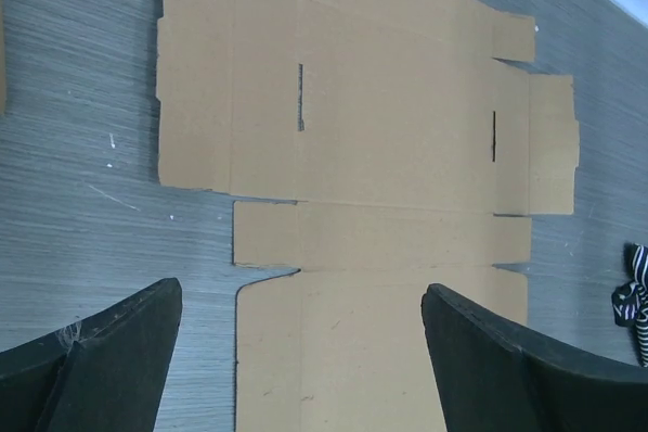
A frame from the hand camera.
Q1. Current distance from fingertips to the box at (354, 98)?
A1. Around 29.3cm to the box at (354, 98).

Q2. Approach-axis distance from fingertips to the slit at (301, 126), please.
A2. Estimated 22.8cm.

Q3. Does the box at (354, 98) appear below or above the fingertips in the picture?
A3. In the picture, the box at (354, 98) is above the fingertips.

